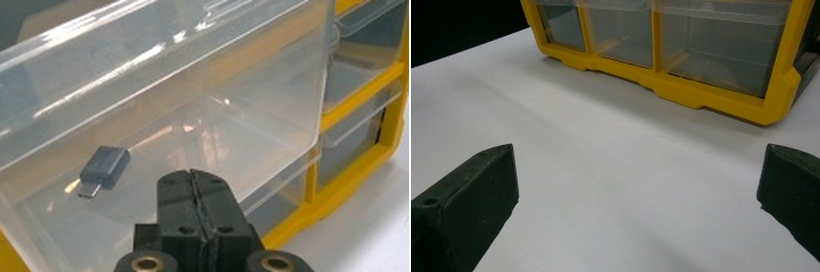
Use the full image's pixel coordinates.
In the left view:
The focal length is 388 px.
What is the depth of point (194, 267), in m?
0.08
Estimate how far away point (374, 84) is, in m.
0.34
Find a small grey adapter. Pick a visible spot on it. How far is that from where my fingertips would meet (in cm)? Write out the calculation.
Where the fingertips would meet: pixel (181, 206), depth: about 11.4 cm
Small grey adapter: pixel (103, 171), depth: about 14.5 cm
Ahead = object depth - fingertip depth = 14.5 - 11.4 = 3.1 cm
Right of the fingertips: about -2.6 cm
Down from the fingertips: about -1.1 cm
Straight-line distance = sqrt(ahead^2 + right^2 + down^2) = sqrt(3.1^2 + (-2.6)^2 + (-1.1)^2) = 4.2 cm
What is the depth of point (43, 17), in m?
0.13
